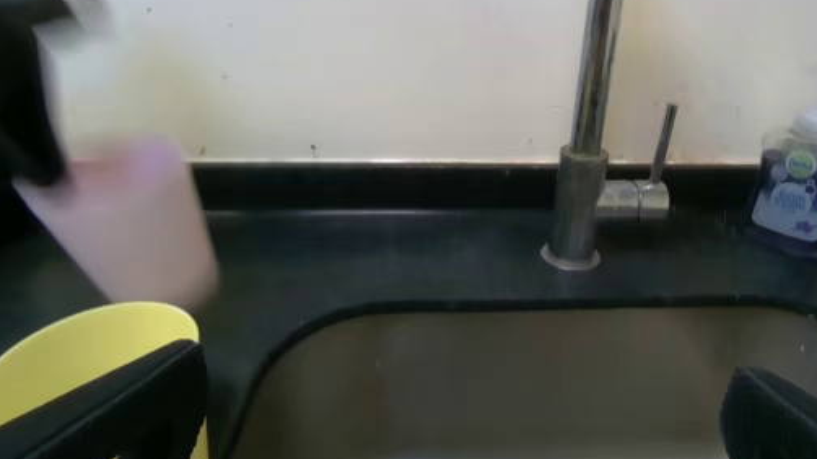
**Do you know how far the fingertips are from the yellow cup?**
0.229 meters

**How far is the soap bottle displaced sideways from the gripper fingers?**
right 0.232 meters

**How much left-right adjustment before the fingers are lined up with the faucet?**
right 0.069 meters

**Along the tool's pointing axis, how far past the tip is the faucet?**
0.236 meters

